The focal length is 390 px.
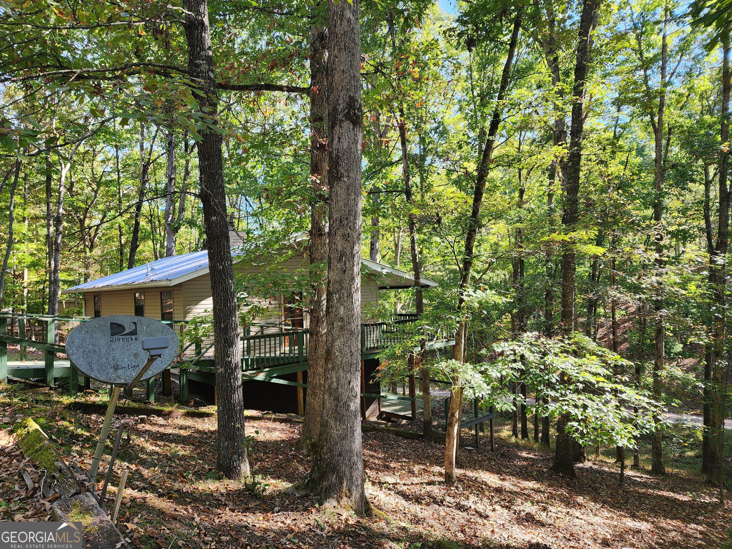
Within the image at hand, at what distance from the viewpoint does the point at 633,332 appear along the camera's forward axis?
1412 centimetres

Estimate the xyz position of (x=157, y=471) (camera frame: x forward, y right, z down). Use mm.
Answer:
(5488, -2936, 2772)

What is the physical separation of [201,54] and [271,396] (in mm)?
11262

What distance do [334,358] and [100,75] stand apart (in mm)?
4927

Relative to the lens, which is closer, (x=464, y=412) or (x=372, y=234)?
(x=372, y=234)

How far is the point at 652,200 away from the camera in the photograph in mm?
13555

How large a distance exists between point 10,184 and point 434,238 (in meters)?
23.8

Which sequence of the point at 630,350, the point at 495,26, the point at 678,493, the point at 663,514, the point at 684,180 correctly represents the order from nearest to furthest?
the point at 495,26 < the point at 663,514 < the point at 678,493 < the point at 684,180 < the point at 630,350

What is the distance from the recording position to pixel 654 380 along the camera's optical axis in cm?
1277

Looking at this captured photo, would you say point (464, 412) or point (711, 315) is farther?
point (464, 412)

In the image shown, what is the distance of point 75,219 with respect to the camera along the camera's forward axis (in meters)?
24.8

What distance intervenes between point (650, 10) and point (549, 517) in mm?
16085

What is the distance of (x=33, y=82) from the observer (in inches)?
200

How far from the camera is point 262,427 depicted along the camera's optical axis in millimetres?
9742

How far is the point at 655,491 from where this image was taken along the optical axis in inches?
470

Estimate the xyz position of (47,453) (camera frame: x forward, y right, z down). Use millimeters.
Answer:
(4031, -3290, 1849)

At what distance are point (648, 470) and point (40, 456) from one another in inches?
765

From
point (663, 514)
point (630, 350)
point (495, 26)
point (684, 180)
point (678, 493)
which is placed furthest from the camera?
point (630, 350)

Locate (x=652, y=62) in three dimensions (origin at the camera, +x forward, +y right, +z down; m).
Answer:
(13.00, 9.54, -7.07)

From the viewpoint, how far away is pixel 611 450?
1947 cm

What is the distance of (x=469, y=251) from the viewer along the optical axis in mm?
8461

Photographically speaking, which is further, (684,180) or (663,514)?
(684,180)

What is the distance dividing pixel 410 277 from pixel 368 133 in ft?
22.6
